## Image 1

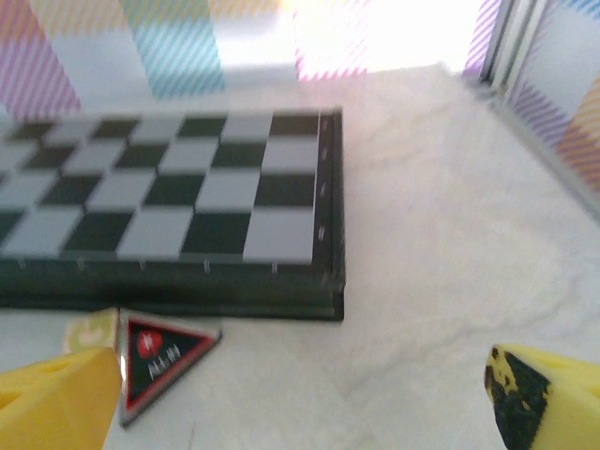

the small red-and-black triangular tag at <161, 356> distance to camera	21.1 centimetres
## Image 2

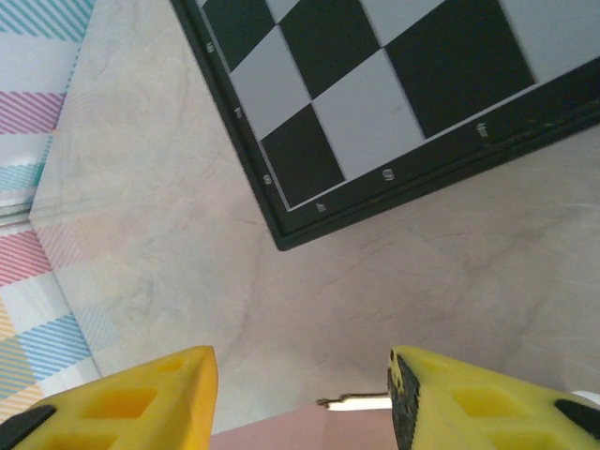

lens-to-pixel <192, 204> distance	32.0 centimetres
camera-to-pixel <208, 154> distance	28.9 centimetres
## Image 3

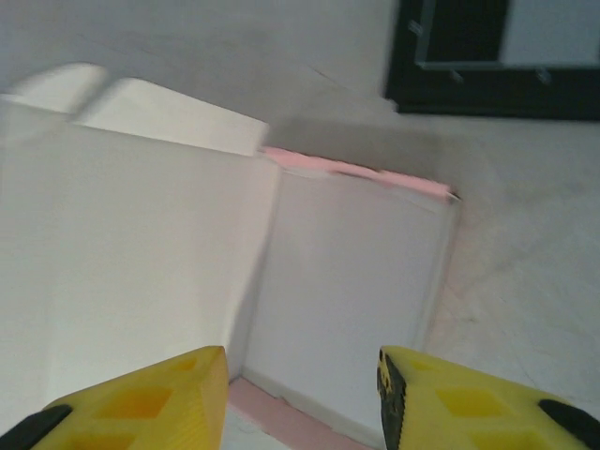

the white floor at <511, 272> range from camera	22.5 centimetres
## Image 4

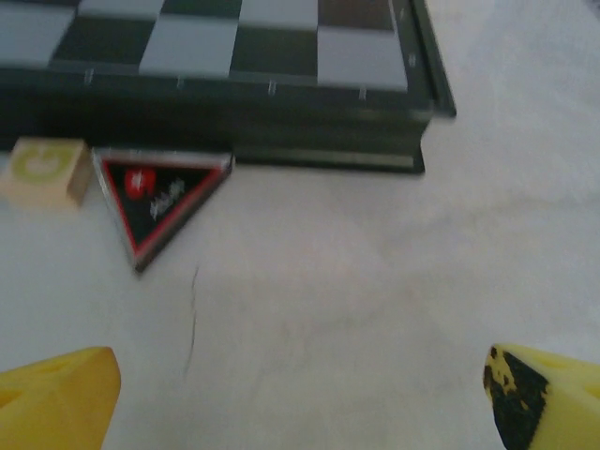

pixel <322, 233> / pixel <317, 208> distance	1.4 centimetres
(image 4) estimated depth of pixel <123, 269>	15.6 centimetres
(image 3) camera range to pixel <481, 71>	19.0 centimetres
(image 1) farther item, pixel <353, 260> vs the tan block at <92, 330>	pixel <353, 260>
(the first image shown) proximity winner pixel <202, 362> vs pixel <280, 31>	pixel <202, 362>
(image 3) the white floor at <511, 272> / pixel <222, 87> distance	25.8 centimetres
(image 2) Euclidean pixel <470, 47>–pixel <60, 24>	39.6 centimetres
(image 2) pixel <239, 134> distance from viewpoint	20.4 centimetres
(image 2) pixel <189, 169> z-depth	30.9 centimetres
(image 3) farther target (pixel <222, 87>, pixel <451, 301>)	pixel <222, 87>
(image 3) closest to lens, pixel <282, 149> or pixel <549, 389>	pixel <549, 389>
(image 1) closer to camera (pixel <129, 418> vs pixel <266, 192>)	pixel <129, 418>
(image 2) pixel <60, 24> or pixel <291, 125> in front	pixel <291, 125>
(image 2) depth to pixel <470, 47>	12.4 centimetres
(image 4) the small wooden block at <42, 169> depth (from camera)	16.2 centimetres
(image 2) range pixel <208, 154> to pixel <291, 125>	12.8 centimetres
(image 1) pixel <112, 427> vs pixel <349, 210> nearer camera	pixel <112, 427>
